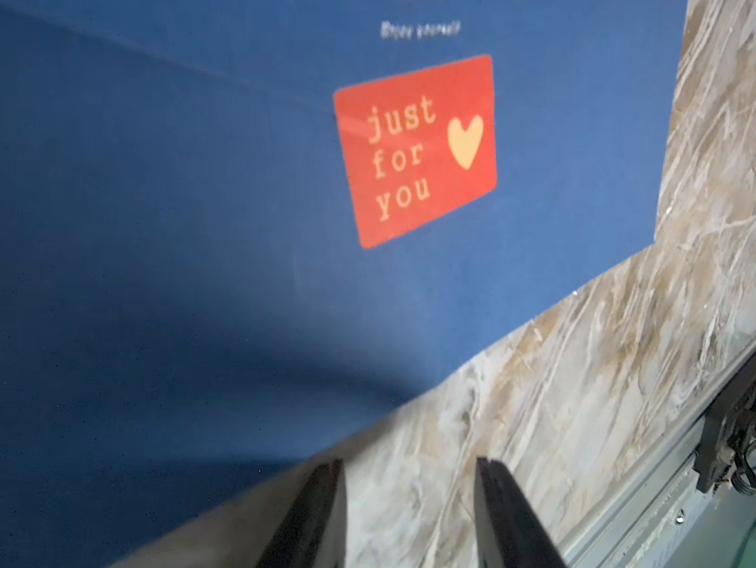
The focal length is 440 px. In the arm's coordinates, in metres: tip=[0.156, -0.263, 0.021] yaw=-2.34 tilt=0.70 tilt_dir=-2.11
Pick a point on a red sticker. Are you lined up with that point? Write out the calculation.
Red sticker: pixel (413, 150)
Where the gripper would land if lowered straight down: (381, 449)
Error right in the image ≈ 0.007 m
Error up in the image ≈ 0.064 m
Image right, in the arm's axes = (cos(yaw), sin(yaw)) = (cos(-2.34), sin(-2.34)) = (-0.696, -0.718)
Image up, in the arm's axes = (-sin(yaw), cos(yaw)) = (0.718, -0.696)
Move = error right × image right + error up × image up = 0.007 × (-0.696, -0.718) + 0.064 × (0.718, -0.696) = (0.041, -0.050) m
New position = tip + move = (0.156, -0.263) + (0.041, -0.050) = (0.197, -0.313) m
Distance to move = √(0.041² + (-0.050)²) = 0.065 m
Lined up (within 0.02 m)? 0.065 ≥ 0.02, so no
